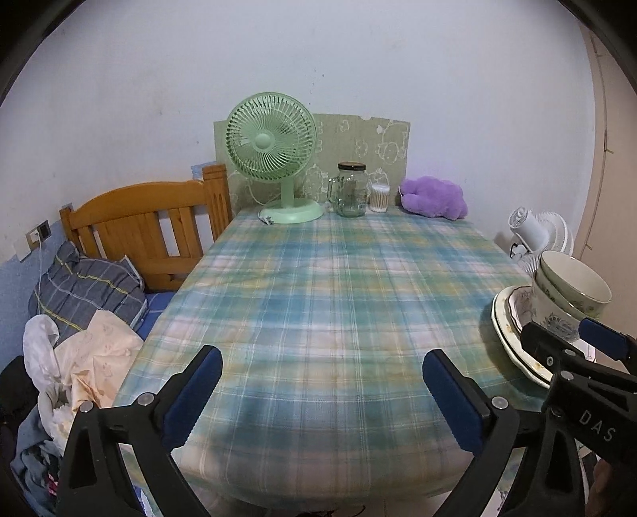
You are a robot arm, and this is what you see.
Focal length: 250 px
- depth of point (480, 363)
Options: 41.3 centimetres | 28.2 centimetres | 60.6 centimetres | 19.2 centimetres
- 19.2 centimetres
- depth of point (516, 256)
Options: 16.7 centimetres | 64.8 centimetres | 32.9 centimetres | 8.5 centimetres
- 64.8 centimetres
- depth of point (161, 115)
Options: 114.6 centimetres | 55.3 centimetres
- 55.3 centimetres
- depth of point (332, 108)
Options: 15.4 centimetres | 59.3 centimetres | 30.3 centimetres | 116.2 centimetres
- 59.3 centimetres
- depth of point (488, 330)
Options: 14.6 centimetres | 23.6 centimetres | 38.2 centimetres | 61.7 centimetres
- 23.6 centimetres
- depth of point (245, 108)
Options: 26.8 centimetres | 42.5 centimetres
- 42.5 centimetres
